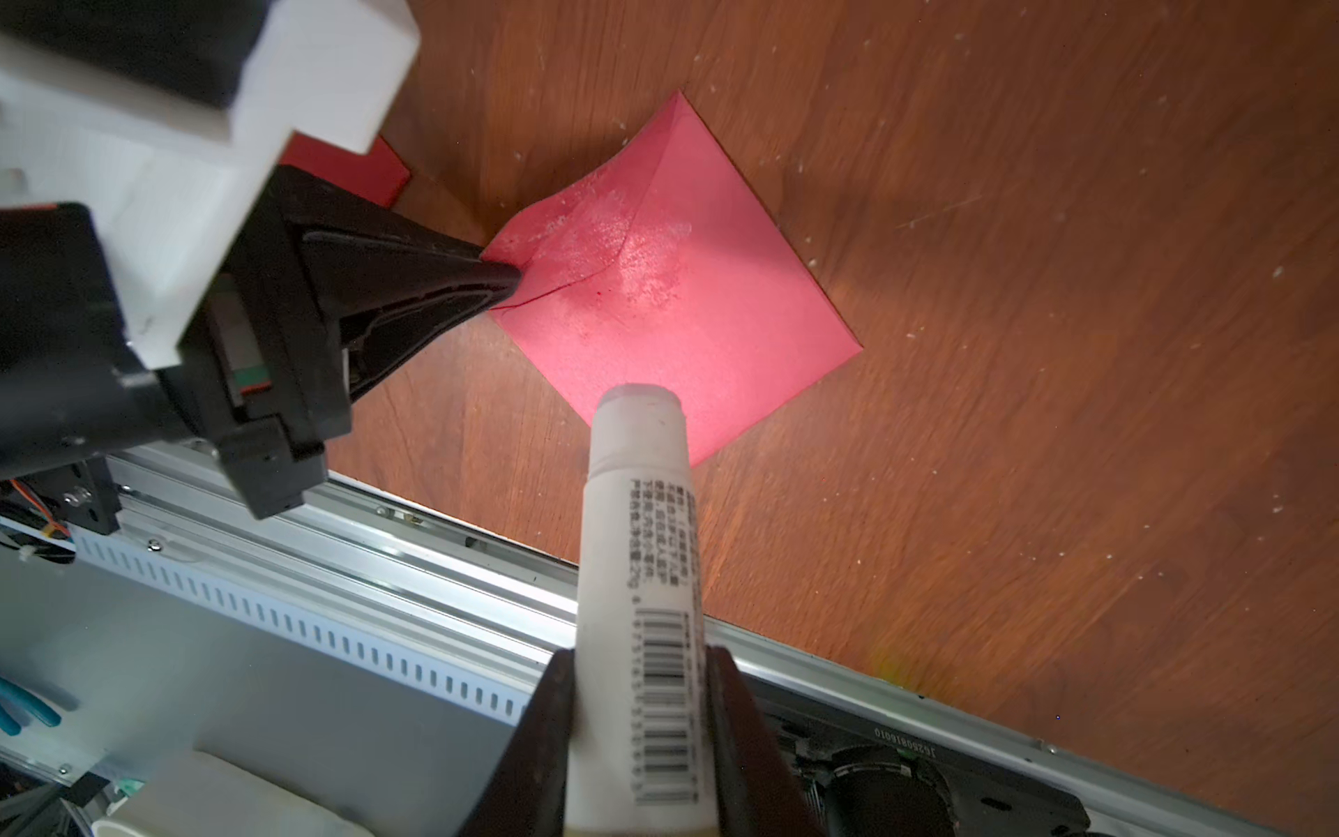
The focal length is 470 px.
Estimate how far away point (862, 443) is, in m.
0.19
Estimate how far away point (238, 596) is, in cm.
31.9
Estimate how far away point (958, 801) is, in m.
0.06
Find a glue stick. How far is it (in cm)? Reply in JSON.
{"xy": [637, 543], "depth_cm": 8.4}
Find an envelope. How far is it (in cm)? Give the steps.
Pixel: (690, 325)
Opposite edges: (572, 184), (747, 429)
Size in the image = √((747 − 572)² + (429 − 184)²) = 301 px
Real size ≈ 11.2 cm
Distance from the camera = focal length × real size / size in the image = 470 × 11.2 / 301 = 17.5 cm
